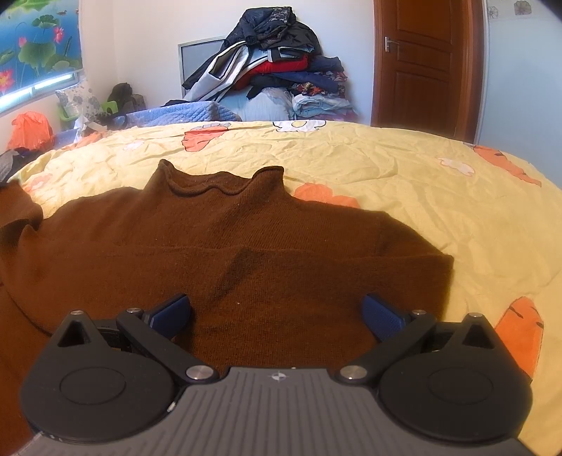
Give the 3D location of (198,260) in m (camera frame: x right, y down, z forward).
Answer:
(-0.057, 0.018, 0.180)

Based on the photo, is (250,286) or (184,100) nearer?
(250,286)

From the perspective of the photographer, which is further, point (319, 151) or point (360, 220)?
point (319, 151)

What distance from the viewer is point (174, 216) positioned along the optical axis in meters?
0.231

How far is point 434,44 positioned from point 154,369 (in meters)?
2.558

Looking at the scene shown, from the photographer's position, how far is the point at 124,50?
1.919 meters

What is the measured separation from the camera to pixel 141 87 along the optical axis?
2.199 m

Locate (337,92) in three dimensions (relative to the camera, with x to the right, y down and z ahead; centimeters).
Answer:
(43.2, -105.3, 169.6)

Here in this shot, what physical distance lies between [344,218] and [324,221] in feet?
0.054

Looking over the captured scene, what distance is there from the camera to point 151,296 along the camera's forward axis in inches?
6.09

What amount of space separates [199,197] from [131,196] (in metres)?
0.088

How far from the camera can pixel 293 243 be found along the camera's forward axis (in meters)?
0.187

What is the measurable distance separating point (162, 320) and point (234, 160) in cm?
28.4

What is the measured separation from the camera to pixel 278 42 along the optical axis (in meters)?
1.411

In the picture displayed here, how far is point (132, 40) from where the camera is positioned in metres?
1.853

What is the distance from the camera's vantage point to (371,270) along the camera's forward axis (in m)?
0.160

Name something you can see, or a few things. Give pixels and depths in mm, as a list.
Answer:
- crumpled yellow quilt (404, 165): 316 mm
- brown knit sweater (217, 259): 178 mm

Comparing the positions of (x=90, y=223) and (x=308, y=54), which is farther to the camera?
(x=308, y=54)
